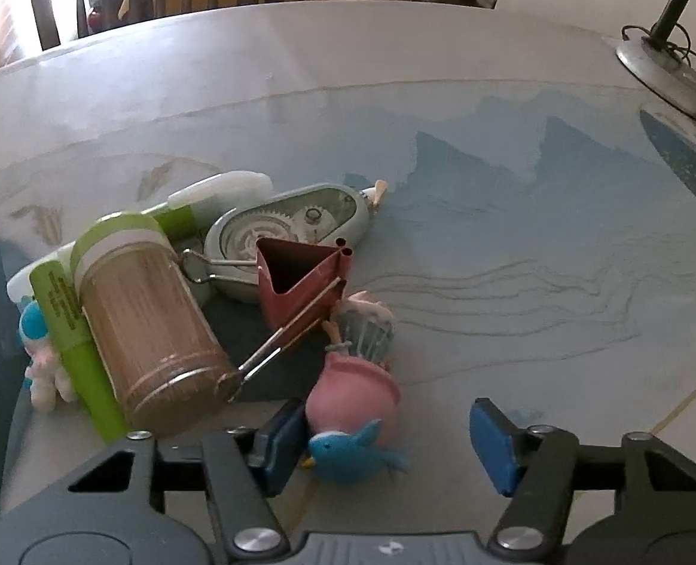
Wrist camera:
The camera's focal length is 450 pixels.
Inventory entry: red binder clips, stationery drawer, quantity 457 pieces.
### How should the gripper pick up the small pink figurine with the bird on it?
Grip it gently around its rounded pink body, and avoid squeezing or snagging the delicate bird.

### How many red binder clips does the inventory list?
457 pieces

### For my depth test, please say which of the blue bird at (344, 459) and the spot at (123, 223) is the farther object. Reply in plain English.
Of the pair the blue bird at (344, 459) and the spot at (123, 223), the one farther out is the spot at (123, 223).

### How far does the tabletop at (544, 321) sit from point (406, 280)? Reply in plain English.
As the crow flies, point (406, 280) to the tabletop at (544, 321) is 0.073 metres.

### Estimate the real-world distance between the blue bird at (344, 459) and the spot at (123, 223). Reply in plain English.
The segment joining the blue bird at (344, 459) and the spot at (123, 223) has a length of 0.119 metres.

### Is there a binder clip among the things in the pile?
Yes, a reddish binder clip with metal wire handles is in the pile.

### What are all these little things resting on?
They are on a pale tabletop with a bluish-grey painted-looking pattern that resembles mountains.

